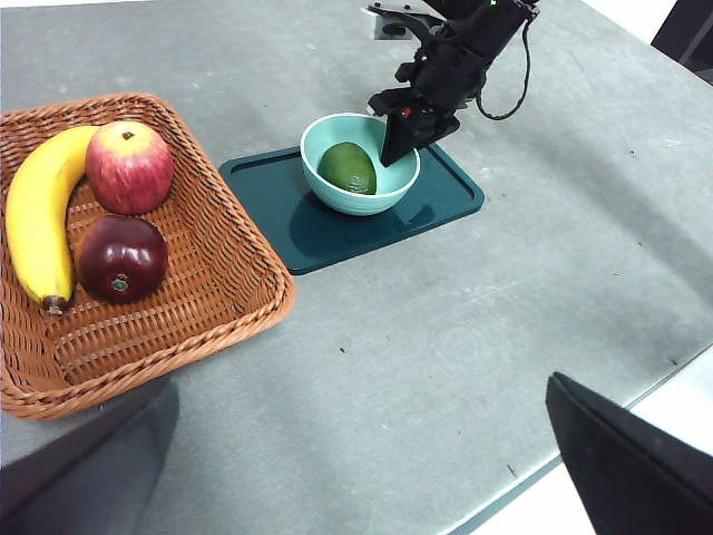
What is the current distance between the fingertips and the teal bowl located at (364, 130), in inches?
Answer: roughly 17.6 in
Fingertips to the avocado located at (345, 167): how far, in inches?
Answer: roughly 15.7 in
Along the direction of approach, how far does the wicker basket located at (226, 289) lie ahead of the tips, in inches?
Answer: roughly 11.3 in
Which way to the red apple located at (129, 162) from the tool tip, left or right?
Answer: left
whats the distance to the banana located at (48, 175) from the gripper fingers
I need it in inches.
Answer: roughly 15.9 in
How far is the dark tray located at (313, 236) displaced sideways from the gripper fingers, in inches?
Answer: left: 2.0 in
